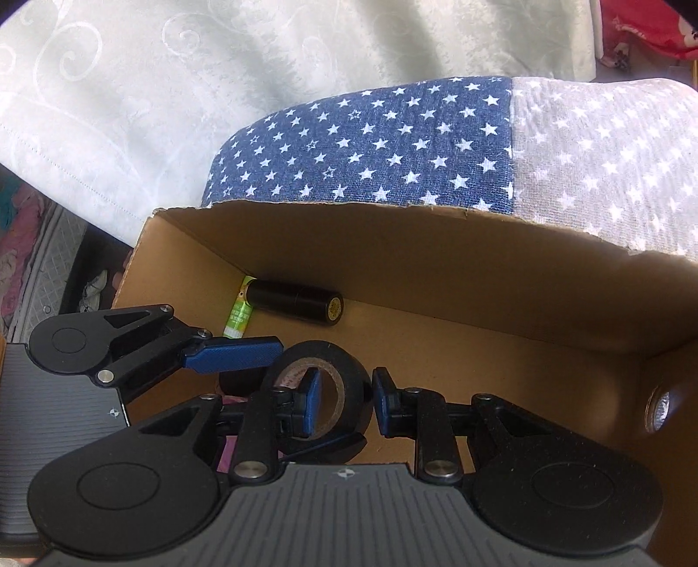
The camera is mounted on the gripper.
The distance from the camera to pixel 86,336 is 11.4 centimetres.
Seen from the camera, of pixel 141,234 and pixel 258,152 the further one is pixel 258,152.
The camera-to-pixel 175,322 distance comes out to 15.9 centimetres.
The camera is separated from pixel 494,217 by 8.1 centimetres.
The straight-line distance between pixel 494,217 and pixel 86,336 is 16.9 centimetres.
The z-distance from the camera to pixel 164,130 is 30.7 centimetres.
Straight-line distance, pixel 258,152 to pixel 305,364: 28.3 centimetres.
